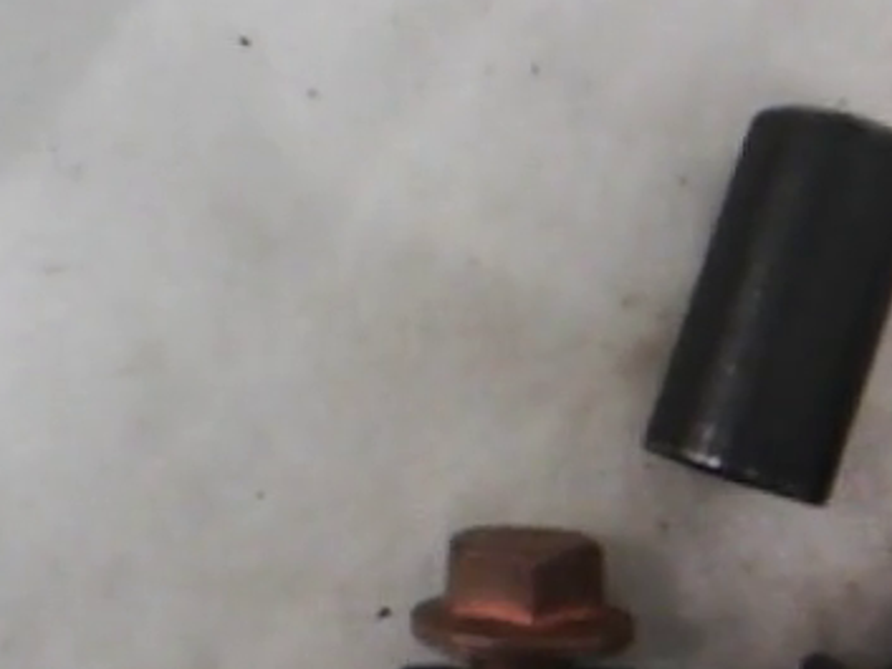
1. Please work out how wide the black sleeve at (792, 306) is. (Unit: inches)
0.7 inches
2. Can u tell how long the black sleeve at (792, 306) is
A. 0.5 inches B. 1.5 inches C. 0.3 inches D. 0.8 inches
B
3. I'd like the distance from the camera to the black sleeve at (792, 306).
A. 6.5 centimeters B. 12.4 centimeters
B
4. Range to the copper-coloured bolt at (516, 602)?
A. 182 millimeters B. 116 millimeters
B
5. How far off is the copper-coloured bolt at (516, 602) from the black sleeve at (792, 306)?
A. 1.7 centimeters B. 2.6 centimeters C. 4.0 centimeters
C
